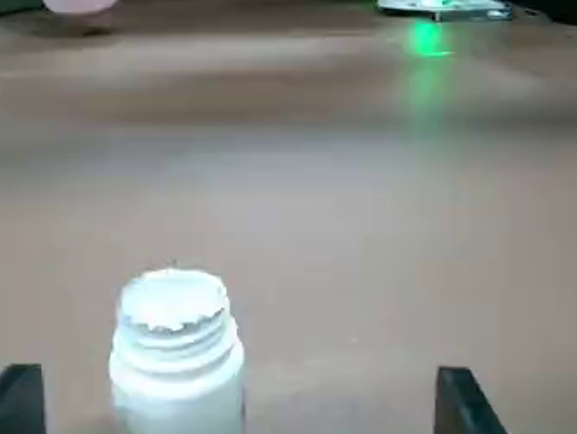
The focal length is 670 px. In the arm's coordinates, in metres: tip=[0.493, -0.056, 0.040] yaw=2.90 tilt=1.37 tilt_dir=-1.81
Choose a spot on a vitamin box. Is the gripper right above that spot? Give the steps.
Vitamin box: at (180, 400)
Spot straight below the gripper: (245, 410)
Gap right in the picture ≈ -0.014 m
Gap up in the picture ≈ -0.006 m
Picture right, in the arm's axes = (cos(yaw), sin(yaw)) = (cos(2.90), sin(2.90)) = (-0.971, 0.239)
Picture up, in the arm's axes = (-sin(yaw), cos(yaw)) = (-0.239, -0.971)
Move = gap right · picture right + gap up · picture up = -0.014 · (-0.971, 0.239) + (-0.006) · (-0.239, -0.971) = (0.015, 0.002) m
Target = tip + move = (0.493, -0.056) + (0.015, 0.002) = (0.508, -0.054) m
Distance to move = √(0.015² + 0.002²) = 0.015 m
Lined up (within 0.02 m)? 0.015 < 0.02, so yes
